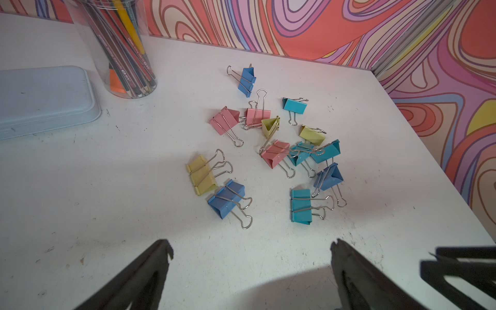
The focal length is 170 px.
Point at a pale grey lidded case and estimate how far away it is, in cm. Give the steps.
Location: (46, 99)
Opposite edges: (46, 67), (50, 130)
Size in the image = sqrt((50 - 46)^2 + (130 - 67)^2) = 63 px
Actual size: about 9.1 cm
Distance from the camera = focal length * actual size / size in the image = 170 * 9.1 / 63 = 24.6 cm
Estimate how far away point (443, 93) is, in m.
0.53
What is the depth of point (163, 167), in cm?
26.9
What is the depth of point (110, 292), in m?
0.06
